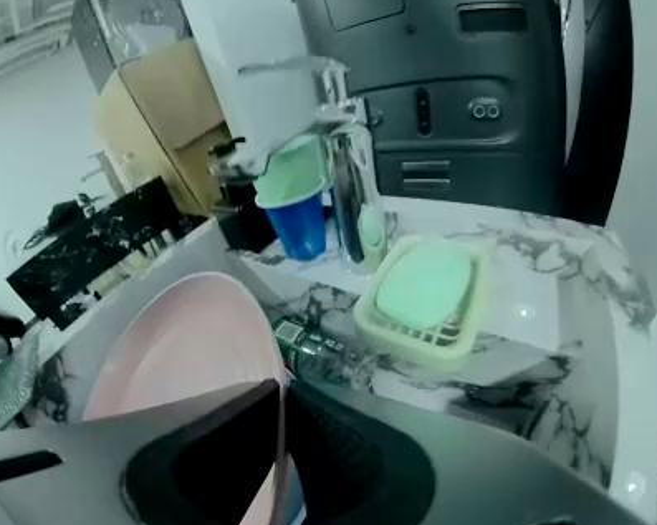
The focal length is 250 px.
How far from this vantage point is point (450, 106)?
412 millimetres

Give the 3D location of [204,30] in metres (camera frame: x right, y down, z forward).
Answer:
(-0.287, -0.589, 0.435)

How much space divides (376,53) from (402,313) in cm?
50.0

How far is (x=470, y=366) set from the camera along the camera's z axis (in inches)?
7.78

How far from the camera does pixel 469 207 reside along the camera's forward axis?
8.86 inches

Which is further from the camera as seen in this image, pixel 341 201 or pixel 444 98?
pixel 444 98

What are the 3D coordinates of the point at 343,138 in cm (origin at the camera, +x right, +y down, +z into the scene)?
(1.3, -9.1, 17.3)

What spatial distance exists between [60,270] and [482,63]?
1008mm

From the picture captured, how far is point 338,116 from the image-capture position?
0.165 meters

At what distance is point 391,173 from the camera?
55.9 cm

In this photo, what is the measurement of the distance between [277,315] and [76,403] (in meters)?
0.291

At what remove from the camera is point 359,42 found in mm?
403

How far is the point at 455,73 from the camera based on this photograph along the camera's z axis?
370 mm

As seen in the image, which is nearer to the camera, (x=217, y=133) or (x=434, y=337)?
(x=434, y=337)

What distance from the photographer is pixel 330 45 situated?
0.435 metres

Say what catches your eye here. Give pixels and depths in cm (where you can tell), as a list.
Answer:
- black bin [432, 15]
- faucet [336, 144]: 17.7 cm

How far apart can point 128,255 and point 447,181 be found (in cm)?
82.7

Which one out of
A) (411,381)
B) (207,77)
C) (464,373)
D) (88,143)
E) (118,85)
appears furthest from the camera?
(88,143)
